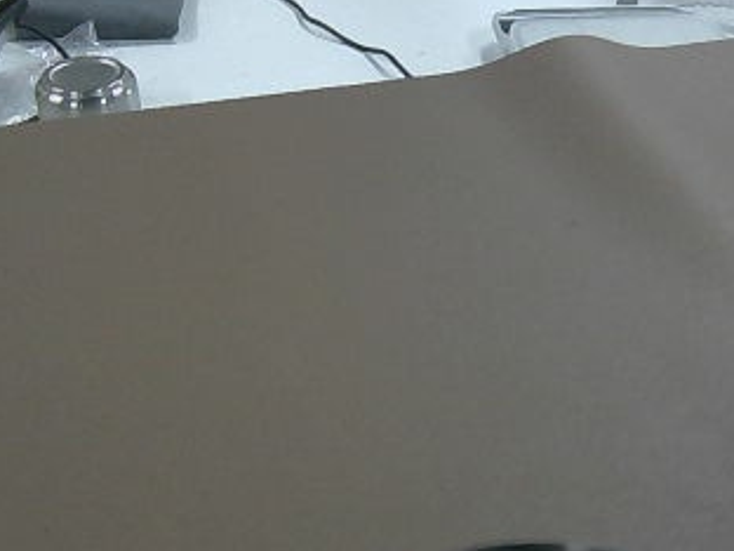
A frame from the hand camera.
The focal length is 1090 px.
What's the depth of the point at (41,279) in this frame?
Around 40.0 cm.
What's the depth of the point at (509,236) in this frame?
Around 41.7 cm.
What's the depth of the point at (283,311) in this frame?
Around 38.3 cm.
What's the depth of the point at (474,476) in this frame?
Around 31.9 cm.
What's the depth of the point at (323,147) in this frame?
Around 47.2 cm.
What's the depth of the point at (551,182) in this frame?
Around 44.7 cm.
